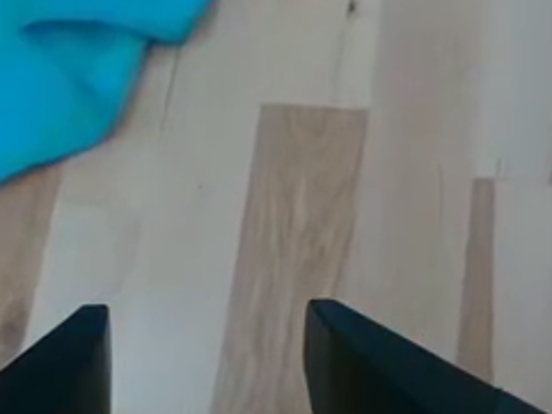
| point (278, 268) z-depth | 31.6 centimeters |
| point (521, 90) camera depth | 33.0 centimeters |
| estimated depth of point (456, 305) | 30.7 centimeters |
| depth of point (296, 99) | 33.7 centimeters |
